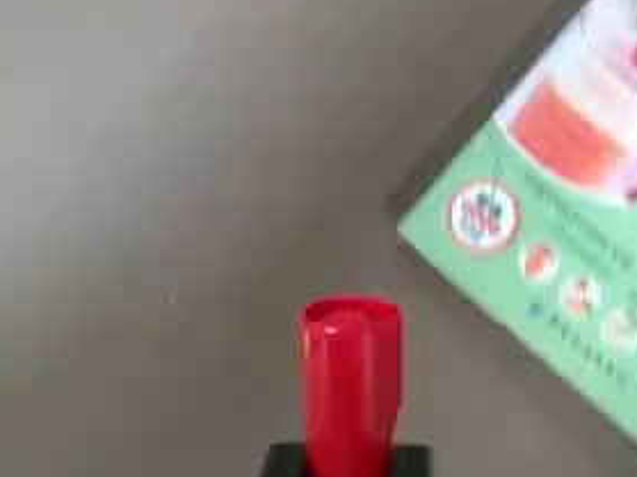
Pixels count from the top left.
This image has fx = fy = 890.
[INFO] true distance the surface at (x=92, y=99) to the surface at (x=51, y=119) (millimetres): 22
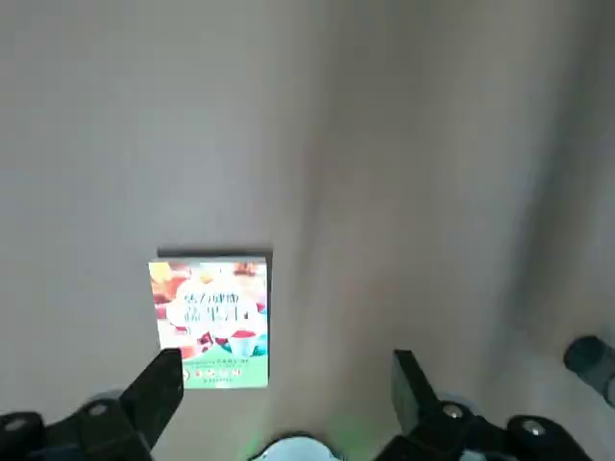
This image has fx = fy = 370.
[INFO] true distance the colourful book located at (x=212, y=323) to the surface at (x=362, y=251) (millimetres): 267
